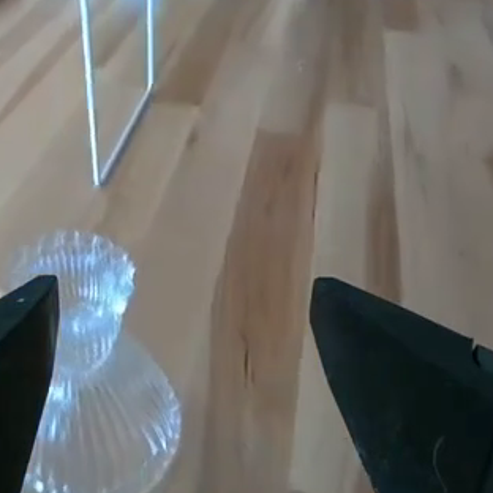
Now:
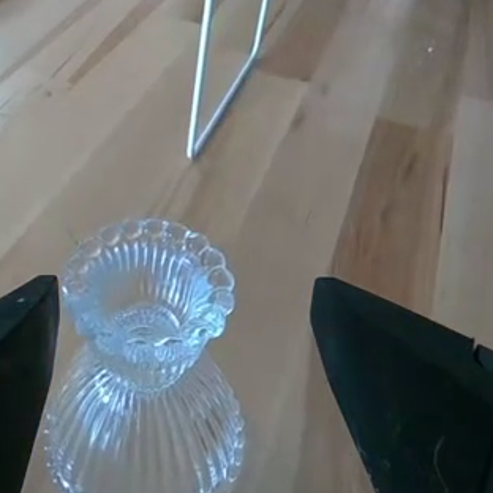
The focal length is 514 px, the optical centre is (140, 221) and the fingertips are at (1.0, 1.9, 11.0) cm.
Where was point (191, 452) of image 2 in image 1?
[130, 428]
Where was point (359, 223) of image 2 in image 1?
[247, 218]
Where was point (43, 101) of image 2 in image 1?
out of view
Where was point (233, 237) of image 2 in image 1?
[139, 241]
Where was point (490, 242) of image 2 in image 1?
[354, 219]
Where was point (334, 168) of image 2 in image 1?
[224, 175]
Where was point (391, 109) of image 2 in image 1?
[269, 121]
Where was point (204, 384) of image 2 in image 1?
[135, 365]
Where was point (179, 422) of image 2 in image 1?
[115, 400]
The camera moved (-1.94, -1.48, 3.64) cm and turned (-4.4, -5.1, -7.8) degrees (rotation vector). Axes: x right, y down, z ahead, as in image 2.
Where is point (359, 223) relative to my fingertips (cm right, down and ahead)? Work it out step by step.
Same point in image 1: (247, 218)
Lens distortion: small
With the camera's turn undone = (247, 218) rotated by (4.4, 5.1, 7.8) degrees = (298, 196)
Shift in x = 298 - 359 = -61 px
Pixels from centre = 298 - 140 = 158 px
Depth = (focal length · move right - pixels from centre · move ahead) / shift = (514 · (-1.94) - 158 · 3.64) / (-61) = (-997.16 - 575.12) / (-61) = -1572.28 / (-61) = 25.8 cm
Right of the camera = (x - centre x) · depth / focal length = (359 - 140) · 25.8 / 514 = 11.0 cm
Down from the camera = (y - centre y) · depth / focal length = (223 - 221) · 25.8 / 514 = 0.1 cm
From the fingertips = (right, down, depth) - fingertips = (11.0, 0.1, 25.8) - (1.0, 1.9, 11.0) = (10.0, -1.8, 14.8) cm
Between the fingers? no
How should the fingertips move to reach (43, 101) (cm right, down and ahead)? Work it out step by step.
Same point in image 1: out of view, so can't triangulate
Estimated depth ≈ 32.7 cm
Right of the camera = (x - centre x) · depth / focal length = (43 - 140) · 32.7 / 514 = -6.2 cm
Down from the camera = (y - centre y) · depth / focal length = (101 - 221) · 32.7 / 514 = -7.6 cm
From the fingertips = (right, down, depth) - fingertips = (-6.2, -7.6, 32.7) - (1.0, 1.9, 11.0) = (-7.2, -9.5, 21.7) cm
Between the fingers? no
